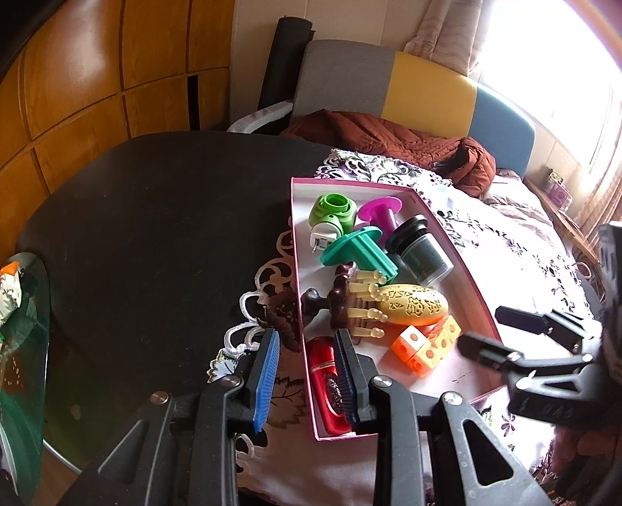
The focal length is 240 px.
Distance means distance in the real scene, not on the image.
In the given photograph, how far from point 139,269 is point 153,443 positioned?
233 millimetres

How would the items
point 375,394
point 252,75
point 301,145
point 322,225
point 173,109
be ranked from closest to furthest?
point 375,394, point 322,225, point 301,145, point 173,109, point 252,75

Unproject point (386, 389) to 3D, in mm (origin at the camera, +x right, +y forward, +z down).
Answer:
(27, 70, 39)

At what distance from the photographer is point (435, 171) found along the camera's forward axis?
0.61 m

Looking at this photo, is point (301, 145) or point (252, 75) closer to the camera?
point (301, 145)

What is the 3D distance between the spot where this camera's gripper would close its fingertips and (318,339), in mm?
42

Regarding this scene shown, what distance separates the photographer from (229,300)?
0.690 ft

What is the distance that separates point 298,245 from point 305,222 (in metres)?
0.04

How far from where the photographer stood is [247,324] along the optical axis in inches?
7.65

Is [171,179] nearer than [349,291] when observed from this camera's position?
No

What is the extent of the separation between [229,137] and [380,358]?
1.785 feet

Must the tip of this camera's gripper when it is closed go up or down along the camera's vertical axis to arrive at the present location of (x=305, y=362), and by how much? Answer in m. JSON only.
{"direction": "down", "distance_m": 0.024}

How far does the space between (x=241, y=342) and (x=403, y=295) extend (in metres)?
0.14

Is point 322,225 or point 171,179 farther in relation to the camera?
point 171,179

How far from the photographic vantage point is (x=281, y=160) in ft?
1.32

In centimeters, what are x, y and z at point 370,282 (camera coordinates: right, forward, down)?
(4.5, 16.3, 0.7)

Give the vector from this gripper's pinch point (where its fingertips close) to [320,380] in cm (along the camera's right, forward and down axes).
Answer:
(1.0, 1.9, 3.8)

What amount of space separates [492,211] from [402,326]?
1.477 feet

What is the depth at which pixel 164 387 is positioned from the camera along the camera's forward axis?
15.0 cm

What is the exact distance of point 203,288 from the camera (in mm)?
215

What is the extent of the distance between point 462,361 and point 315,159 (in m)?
0.40

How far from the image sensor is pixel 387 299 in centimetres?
19.2

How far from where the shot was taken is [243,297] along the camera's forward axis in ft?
0.67

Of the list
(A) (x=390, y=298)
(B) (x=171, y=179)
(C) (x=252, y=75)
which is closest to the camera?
(A) (x=390, y=298)

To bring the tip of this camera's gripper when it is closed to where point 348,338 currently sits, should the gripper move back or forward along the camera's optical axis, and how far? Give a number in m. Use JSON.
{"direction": "back", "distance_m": 0.023}

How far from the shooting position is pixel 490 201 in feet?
1.88

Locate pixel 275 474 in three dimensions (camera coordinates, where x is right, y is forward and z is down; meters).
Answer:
(-0.021, 0.123, 0.142)
